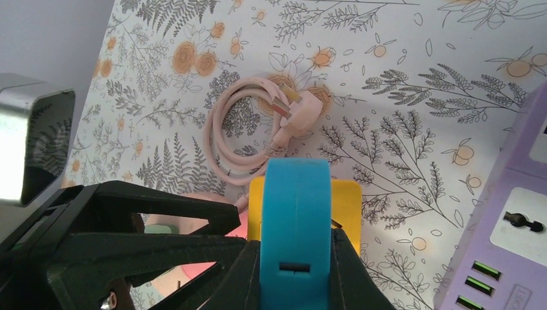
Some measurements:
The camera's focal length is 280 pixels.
depth of the surface at (483, 235) = 0.152 metres
viewer distance to the surface at (479, 283) = 0.153 metres
est. distance the surface at (437, 103) to the surface at (483, 235) = 0.093 metres
nearer the camera, the surface at (340, 146) or the surface at (437, 103) = the surface at (437, 103)
which farther the surface at (508, 141) or the surface at (128, 92) = the surface at (128, 92)
depth of the surface at (250, 100) = 0.280 metres
